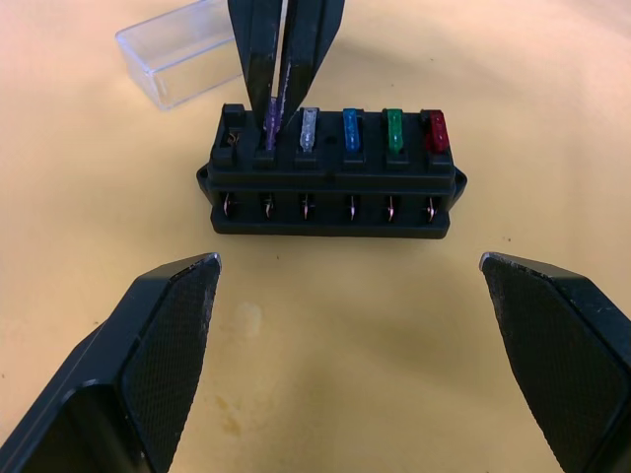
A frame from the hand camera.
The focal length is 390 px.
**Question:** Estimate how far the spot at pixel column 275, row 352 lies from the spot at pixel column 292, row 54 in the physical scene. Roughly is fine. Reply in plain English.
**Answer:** Measured point to point, the spot at pixel column 292, row 54 and the spot at pixel column 275, row 352 are 10 cm apart.

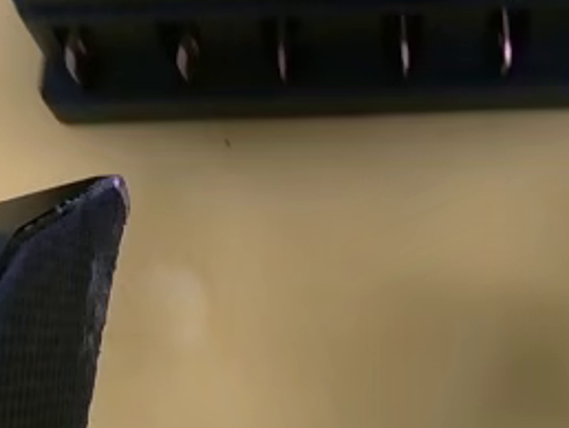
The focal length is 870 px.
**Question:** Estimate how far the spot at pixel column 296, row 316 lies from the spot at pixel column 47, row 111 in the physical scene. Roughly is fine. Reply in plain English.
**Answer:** Measured point to point, the spot at pixel column 47, row 111 and the spot at pixel column 296, row 316 are 5 cm apart.

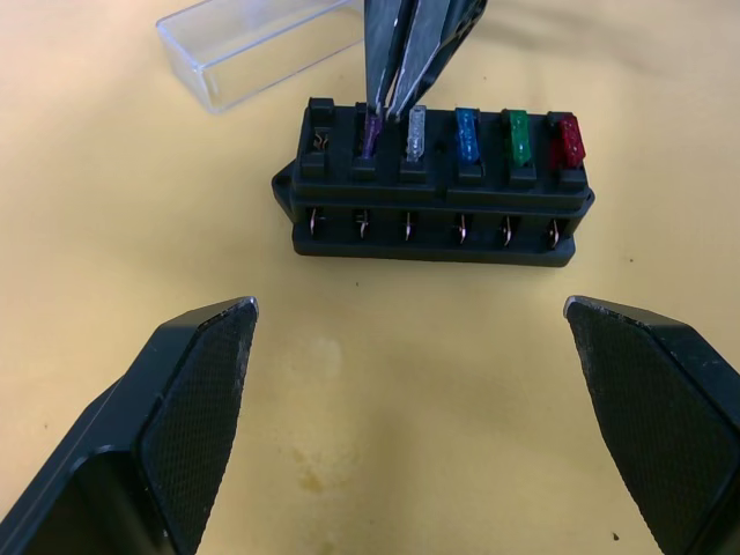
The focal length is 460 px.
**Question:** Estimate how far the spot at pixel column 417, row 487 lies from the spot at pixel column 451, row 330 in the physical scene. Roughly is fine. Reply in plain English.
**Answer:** Measured point to point, the spot at pixel column 451, row 330 and the spot at pixel column 417, row 487 are 5 cm apart.

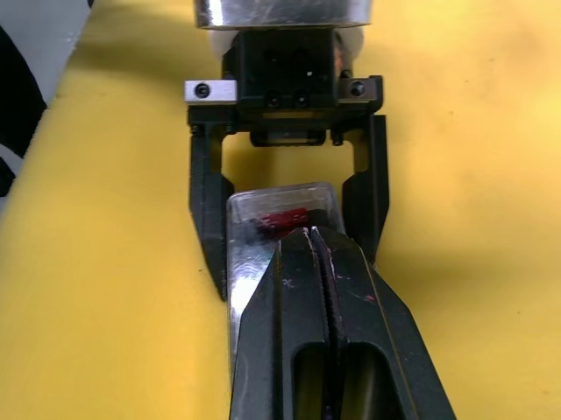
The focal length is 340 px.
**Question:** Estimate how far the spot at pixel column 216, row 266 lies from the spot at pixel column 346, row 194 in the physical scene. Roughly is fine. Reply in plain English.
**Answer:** Measured point to point, the spot at pixel column 346, row 194 and the spot at pixel column 216, row 266 are 6 cm apart.

